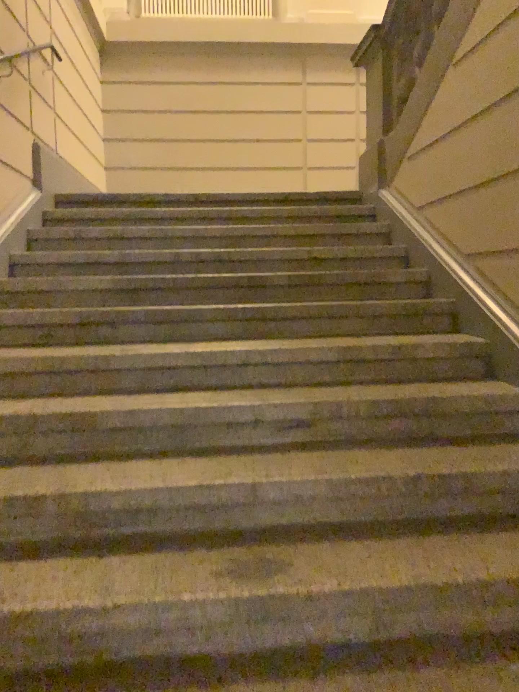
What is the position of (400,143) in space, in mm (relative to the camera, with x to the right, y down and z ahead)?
(862, -1187, 3514)

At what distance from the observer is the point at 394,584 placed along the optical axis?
136 cm

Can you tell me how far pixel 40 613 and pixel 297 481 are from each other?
73 cm

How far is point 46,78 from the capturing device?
4.06 m

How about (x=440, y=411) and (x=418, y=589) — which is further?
(x=440, y=411)

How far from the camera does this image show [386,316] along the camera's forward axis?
272 cm

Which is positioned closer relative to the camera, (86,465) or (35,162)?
(86,465)

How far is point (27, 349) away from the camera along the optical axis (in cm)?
235

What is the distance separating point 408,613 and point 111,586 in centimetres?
70

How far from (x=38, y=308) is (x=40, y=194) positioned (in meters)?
1.46

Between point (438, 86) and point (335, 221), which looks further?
point (335, 221)

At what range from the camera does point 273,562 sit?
4.87ft

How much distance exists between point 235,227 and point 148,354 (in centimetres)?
165

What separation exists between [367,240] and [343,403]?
183 centimetres

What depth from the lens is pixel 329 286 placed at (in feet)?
9.99

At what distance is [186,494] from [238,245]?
6.97 ft

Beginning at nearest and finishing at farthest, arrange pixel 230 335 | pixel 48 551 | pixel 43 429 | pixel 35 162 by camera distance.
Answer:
pixel 48 551 → pixel 43 429 → pixel 230 335 → pixel 35 162

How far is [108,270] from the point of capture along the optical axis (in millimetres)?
3082

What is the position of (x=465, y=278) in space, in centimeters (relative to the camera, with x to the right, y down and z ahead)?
(92, -27, 256)

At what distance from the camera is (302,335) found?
8.41ft

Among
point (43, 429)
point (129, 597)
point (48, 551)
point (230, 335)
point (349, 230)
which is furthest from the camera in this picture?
point (349, 230)

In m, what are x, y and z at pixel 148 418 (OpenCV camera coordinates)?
(-0.37, 0.27, 1.93)

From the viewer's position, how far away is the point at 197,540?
1.63 meters
